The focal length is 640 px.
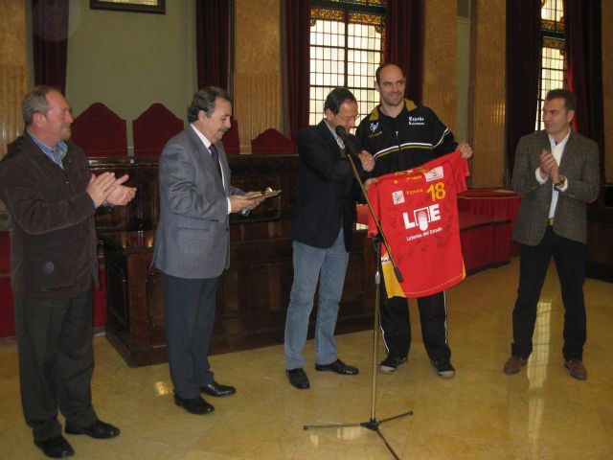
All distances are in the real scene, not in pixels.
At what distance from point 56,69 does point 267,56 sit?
2.74 metres

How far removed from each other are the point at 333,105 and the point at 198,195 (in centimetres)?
84

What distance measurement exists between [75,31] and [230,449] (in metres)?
6.68

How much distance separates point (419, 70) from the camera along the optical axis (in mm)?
9742

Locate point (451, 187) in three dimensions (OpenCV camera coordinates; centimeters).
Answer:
(78, -23, 341)

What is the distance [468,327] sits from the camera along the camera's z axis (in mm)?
4551

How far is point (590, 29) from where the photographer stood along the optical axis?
37.0ft

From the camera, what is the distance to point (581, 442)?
2.83 meters

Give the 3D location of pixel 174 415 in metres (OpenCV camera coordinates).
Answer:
(-0.64, 0.91, 3.11)

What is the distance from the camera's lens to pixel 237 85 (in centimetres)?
860

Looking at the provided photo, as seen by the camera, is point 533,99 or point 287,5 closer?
point 287,5

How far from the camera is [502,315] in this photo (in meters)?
4.84

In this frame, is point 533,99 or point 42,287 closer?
point 42,287

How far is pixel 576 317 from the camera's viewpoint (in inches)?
142

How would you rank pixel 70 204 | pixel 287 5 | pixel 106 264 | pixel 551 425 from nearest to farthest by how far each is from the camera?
pixel 70 204, pixel 551 425, pixel 106 264, pixel 287 5

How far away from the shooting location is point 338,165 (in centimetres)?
315

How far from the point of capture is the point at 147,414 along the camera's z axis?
3.13m

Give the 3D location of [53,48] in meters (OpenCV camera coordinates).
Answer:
(-3.03, -2.17, 7.61)

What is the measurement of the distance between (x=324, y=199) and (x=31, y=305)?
4.88 feet

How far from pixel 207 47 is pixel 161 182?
19.4 feet

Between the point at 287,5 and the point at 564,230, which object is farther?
the point at 287,5

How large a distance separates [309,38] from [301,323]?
6.39 metres

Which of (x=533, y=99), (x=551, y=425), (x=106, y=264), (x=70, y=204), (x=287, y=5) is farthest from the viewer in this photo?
(x=533, y=99)
